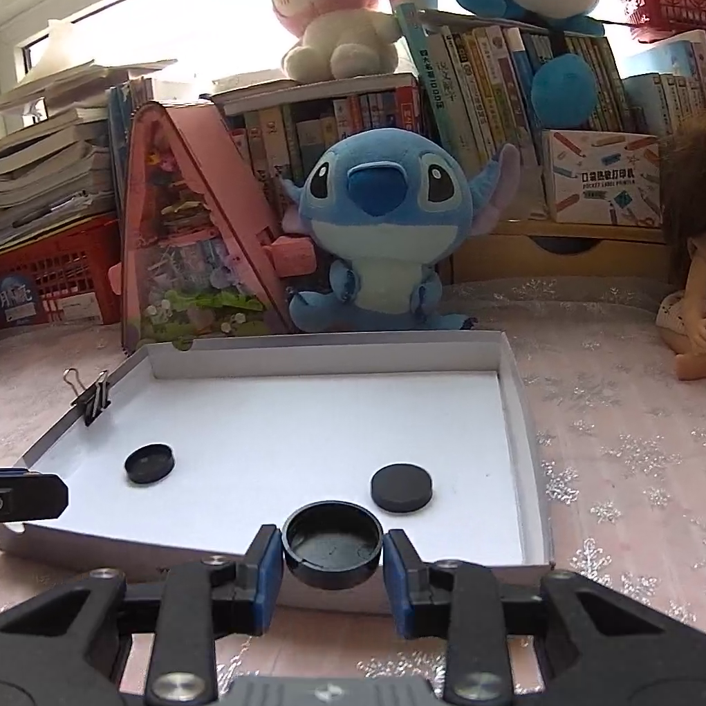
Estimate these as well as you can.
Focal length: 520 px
If this photo were mirrored side-to-side, on which side of centre would the box @ <600, 178> be: left or right? -> left
Suppose the picture is shown in a mirror. Does the box @ <600, 178> then appear on the left? -> yes
